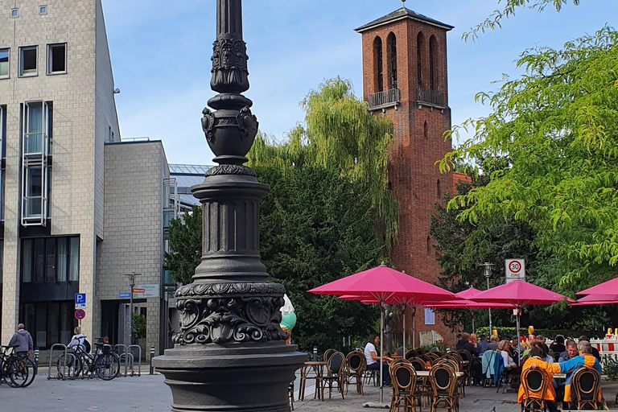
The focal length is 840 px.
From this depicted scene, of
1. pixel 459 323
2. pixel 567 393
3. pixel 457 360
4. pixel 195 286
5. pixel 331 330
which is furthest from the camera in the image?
pixel 459 323

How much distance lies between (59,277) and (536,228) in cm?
2925

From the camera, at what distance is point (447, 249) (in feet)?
155

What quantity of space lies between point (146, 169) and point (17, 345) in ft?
66.7

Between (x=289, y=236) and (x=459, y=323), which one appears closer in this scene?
(x=289, y=236)

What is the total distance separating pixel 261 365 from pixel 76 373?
73.7 feet

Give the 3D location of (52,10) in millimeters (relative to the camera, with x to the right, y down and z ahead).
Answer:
(-12407, -9486, 40719)

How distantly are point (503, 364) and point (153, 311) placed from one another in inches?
1014

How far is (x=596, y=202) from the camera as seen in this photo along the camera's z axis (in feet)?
41.7

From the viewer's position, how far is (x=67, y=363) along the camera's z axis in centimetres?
2602

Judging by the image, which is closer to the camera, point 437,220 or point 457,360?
point 457,360

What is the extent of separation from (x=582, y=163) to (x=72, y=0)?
32834 mm

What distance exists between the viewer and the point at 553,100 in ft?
46.0

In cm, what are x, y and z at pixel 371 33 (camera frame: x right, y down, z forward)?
(429, -1186, 5781)

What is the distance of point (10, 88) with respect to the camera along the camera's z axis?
4072 centimetres

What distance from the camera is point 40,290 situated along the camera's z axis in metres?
40.6

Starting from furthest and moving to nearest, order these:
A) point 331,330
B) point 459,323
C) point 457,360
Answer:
point 459,323, point 331,330, point 457,360

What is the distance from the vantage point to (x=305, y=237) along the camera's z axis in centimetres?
3622

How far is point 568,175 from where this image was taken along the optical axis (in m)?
13.4

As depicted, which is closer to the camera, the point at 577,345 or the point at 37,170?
the point at 577,345

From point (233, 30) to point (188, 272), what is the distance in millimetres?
31497

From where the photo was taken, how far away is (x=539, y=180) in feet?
44.6

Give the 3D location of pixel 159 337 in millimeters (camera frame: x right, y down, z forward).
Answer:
(-7487, 6599, 42188)
